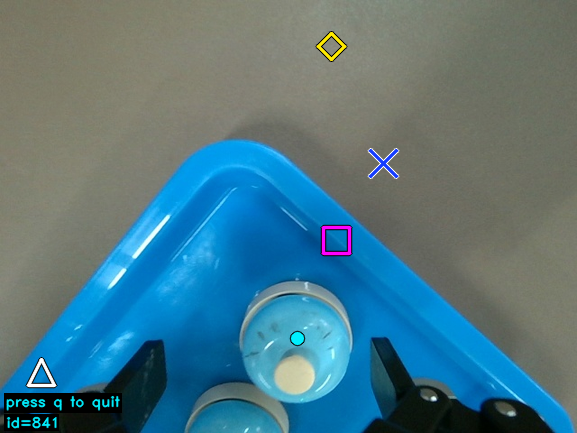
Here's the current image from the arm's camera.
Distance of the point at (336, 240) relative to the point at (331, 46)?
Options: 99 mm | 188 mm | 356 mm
99 mm
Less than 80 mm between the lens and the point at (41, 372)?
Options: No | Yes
No
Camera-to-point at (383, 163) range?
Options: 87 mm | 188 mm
188 mm
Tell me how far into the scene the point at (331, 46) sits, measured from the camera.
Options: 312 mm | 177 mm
177 mm
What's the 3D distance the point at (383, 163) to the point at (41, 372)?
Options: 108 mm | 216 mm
216 mm
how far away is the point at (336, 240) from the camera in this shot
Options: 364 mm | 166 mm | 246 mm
166 mm
